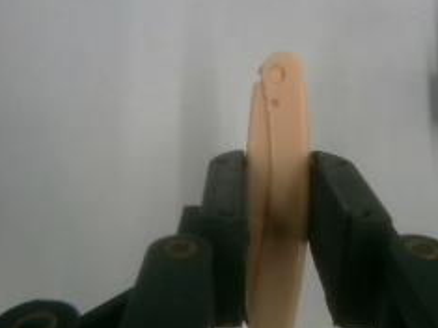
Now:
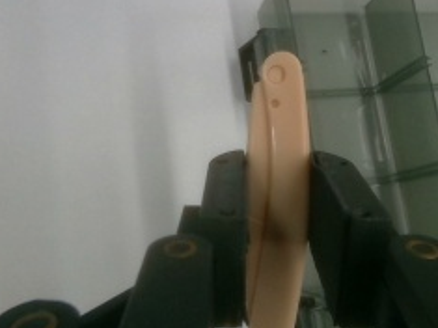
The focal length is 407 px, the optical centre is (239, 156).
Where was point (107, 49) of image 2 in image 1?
[297, 49]
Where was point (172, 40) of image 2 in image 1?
[368, 44]
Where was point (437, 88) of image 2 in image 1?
out of view
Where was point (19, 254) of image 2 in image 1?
hidden
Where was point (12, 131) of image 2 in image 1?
[191, 132]
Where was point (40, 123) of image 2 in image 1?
[220, 127]
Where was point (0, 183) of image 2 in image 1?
[176, 189]
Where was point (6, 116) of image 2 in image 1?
[187, 115]
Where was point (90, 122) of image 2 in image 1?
hidden
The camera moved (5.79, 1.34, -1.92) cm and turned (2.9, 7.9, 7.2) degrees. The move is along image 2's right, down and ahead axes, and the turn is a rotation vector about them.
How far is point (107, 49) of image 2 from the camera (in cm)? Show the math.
In image 1: (297, 49)
Lens distortion: small
Without the rotation = (297, 49) rotated by (-2.9, -7.9, -7.2) degrees = (228, 69)
Disparity in x = 228 - 107 = 121 px
Pixels from centre = 228 - 239 = -11 px
Depth = (focal length * move right - pixels from centre * move ahead) / disparity = (407 * 5.79 - (-11) * (-1.92)) / 121 = (2356.53 - 21.12) / 121 = 2335.41 / 121 = 19.3 cm
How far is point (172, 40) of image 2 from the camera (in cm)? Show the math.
In image 1: (368, 44)
Lens distortion: small
Without the rotation = (368, 44) rotated by (-2.9, -7.9, -7.2) degrees = (294, 58)
Disparity in x = 294 - 172 = 122 px
Pixels from centre = 294 - 239 = 55 px
Depth = (focal length * move right - pixels from centre * move ahead) / disparity = (407 * 5.79 - 55 * (-1.92)) / 122 = (2356.53 - (-105.6)) / 122 = 2462.13 / 122 = 20.2 cm
